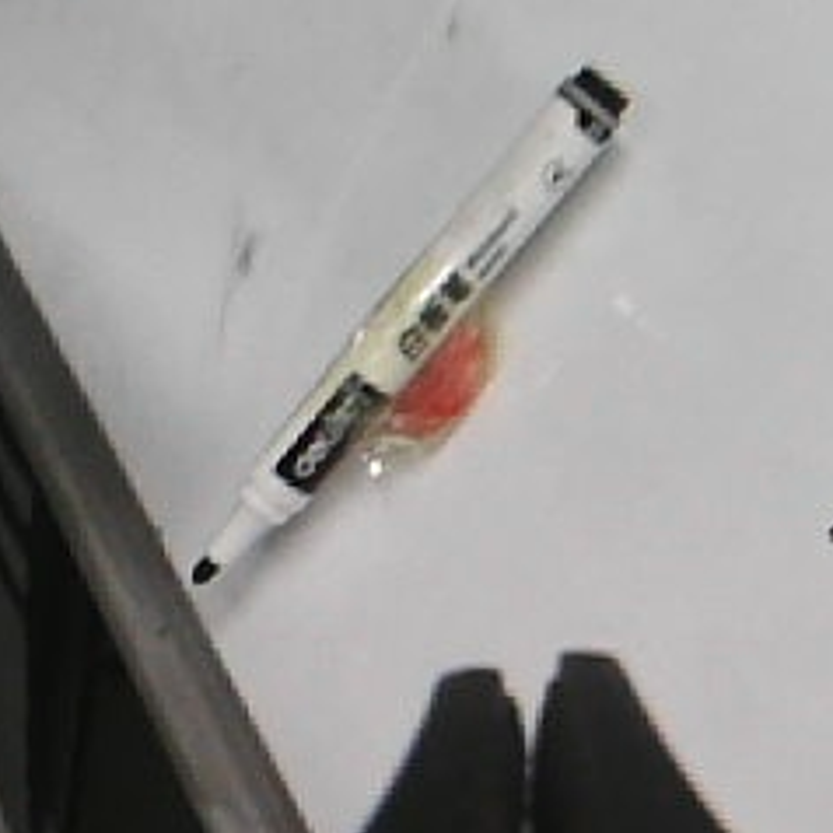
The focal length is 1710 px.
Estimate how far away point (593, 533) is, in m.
0.343
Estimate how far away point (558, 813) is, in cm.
9.2
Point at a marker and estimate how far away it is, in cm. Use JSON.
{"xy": [572, 134], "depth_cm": 35.1}
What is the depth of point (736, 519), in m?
0.327
